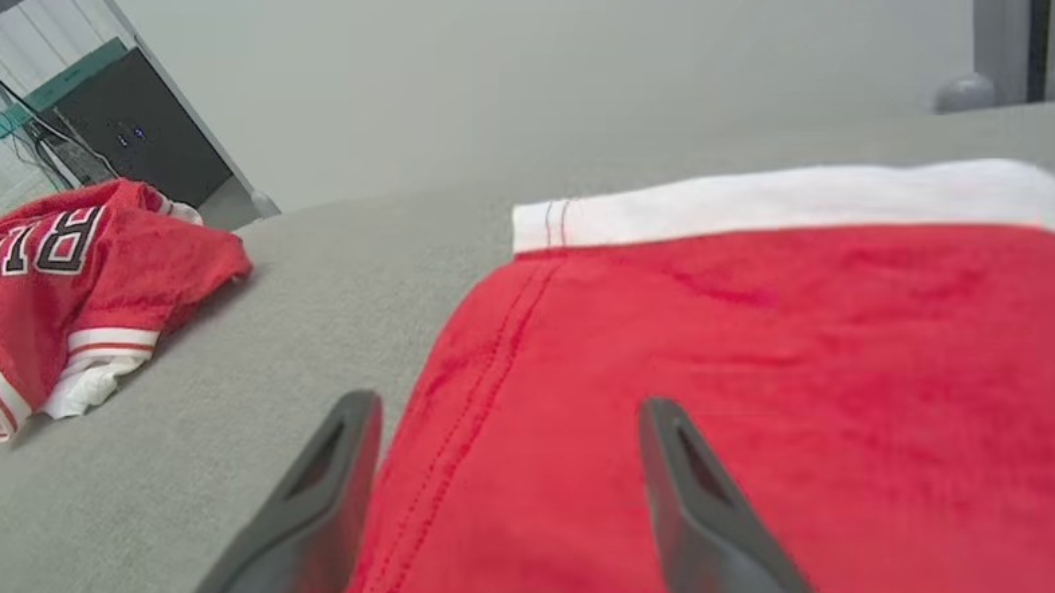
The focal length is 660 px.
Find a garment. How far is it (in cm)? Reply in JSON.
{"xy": [87, 271], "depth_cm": 38.5}
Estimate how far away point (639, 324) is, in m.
0.155
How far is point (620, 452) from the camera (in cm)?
13.1
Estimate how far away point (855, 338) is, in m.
0.131
